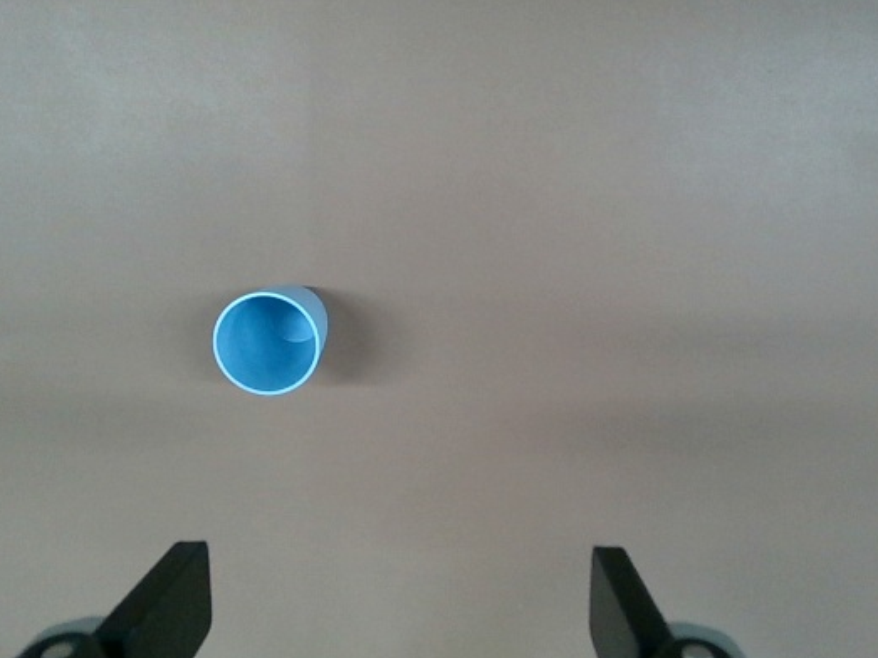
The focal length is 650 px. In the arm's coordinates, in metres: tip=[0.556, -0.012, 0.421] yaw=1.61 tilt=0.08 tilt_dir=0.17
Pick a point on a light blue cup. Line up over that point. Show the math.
Light blue cup: pixel (271, 329)
Going straight down, the gripper lands at: (427, 299)
Error right in the picture ≈ -0.138 m
Error up in the picture ≈ -0.024 m
Picture right, in the arm's axes = (cos(yaw), sin(yaw)) = (cos(1.61), sin(1.61)) = (-0.039, 0.999)
Picture up, in the arm's axes = (-sin(yaw), cos(yaw)) = (-0.999, -0.039)
Move = error right × picture right + error up × picture up = -0.138 × (-0.039, 0.999) + (-0.024) × (-0.999, -0.039) = (0.029, -0.137) m
New position = tip + move = (0.556, -0.012) + (0.029, -0.137) = (0.585, -0.149) m
Distance to move = √(0.029² + (-0.137)²) = 0.140 m
Already lined up (within 0.02 m)? 0.140 ≥ 0.02, so no
